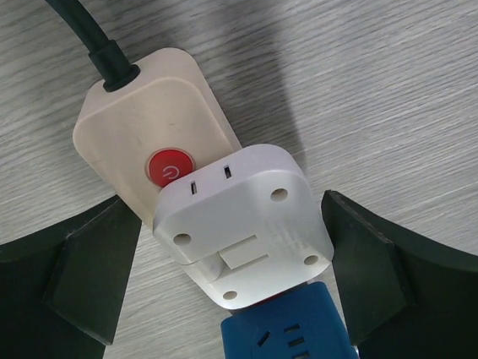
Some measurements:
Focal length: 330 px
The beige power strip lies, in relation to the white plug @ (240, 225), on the left side of it in the image.
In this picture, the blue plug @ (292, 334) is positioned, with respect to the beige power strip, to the right.
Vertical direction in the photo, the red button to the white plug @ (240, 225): down.
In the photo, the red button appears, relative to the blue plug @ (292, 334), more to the left.
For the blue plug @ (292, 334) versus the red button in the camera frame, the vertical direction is down.
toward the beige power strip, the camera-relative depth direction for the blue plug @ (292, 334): closer
